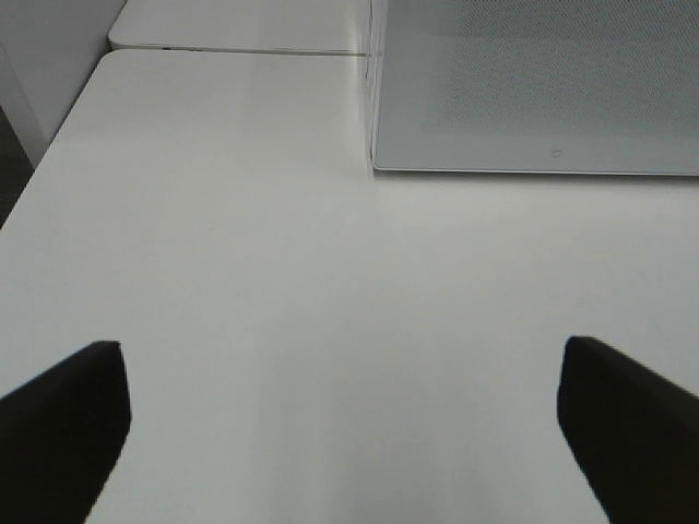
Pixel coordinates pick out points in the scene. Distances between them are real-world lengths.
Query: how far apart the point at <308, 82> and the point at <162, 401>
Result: 399 mm
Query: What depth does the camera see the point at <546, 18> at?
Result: 394 mm
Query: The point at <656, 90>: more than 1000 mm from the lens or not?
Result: nope
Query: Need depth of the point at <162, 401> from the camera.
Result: 378 mm
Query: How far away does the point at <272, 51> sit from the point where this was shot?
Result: 673 mm
